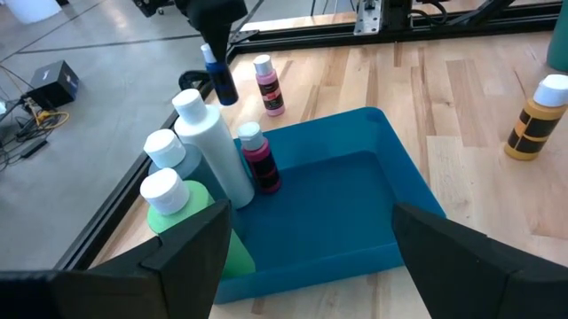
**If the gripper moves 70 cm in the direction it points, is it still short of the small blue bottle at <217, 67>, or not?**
no

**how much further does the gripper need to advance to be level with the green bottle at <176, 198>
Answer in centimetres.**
8.4 cm

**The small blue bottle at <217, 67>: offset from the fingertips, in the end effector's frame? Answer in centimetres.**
left by 11.5 cm, up by 4.2 cm and forward by 36.0 cm

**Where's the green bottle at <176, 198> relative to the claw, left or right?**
left

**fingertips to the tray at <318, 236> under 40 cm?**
yes

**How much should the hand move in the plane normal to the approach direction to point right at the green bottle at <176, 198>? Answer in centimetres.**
left by 8.8 cm and down by 3.7 cm

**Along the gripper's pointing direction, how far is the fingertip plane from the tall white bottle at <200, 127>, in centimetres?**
17.9 cm

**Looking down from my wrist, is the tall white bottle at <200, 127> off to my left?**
yes

